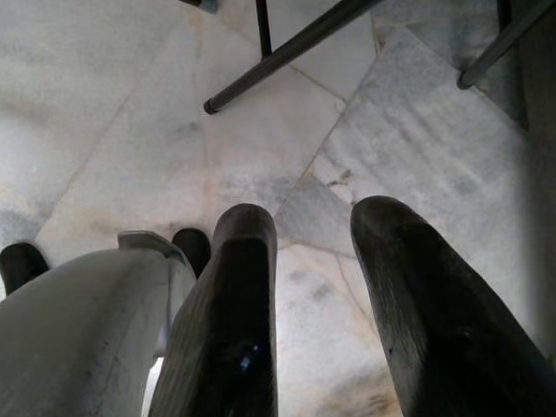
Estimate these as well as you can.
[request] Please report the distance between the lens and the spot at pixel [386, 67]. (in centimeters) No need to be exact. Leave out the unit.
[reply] 63
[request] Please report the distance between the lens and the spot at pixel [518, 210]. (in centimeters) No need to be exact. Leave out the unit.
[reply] 65
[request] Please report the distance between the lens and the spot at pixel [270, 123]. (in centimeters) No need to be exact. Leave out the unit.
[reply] 63
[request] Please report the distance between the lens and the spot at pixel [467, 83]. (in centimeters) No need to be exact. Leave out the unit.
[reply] 61
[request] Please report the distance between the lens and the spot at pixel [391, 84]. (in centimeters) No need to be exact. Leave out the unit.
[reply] 64
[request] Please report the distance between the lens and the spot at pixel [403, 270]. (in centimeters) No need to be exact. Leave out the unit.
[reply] 7
